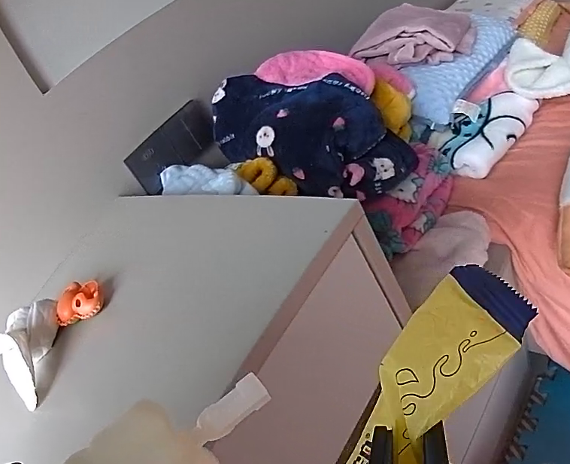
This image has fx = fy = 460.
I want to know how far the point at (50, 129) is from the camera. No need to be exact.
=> Roughly 65 centimetres.
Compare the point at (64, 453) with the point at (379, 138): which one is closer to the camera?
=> The closer one is the point at (64, 453).
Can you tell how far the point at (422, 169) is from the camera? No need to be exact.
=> That's 70 centimetres.
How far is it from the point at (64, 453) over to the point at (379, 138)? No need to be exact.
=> 54 centimetres
